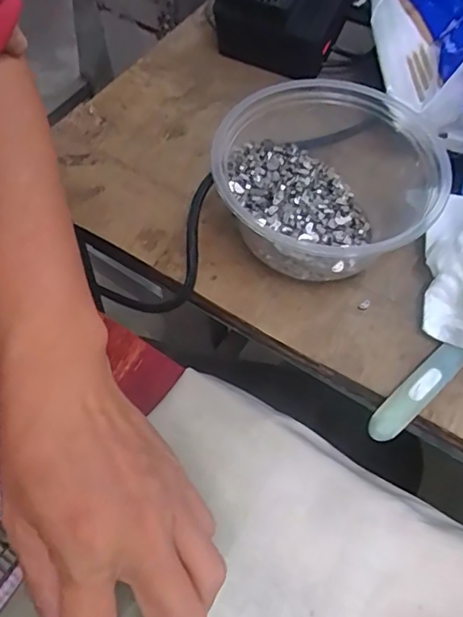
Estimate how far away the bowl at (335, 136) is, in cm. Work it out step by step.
Opposite edges: (212, 176), (451, 176)
Real size ≈ 12.9 cm
Apparent size = 451 - 212 = 239 px
Focal length ≈ 540 px
Distance from the camera = focal length × real size / apparent size = 540 × 12.9 / 239 = 29.1 cm
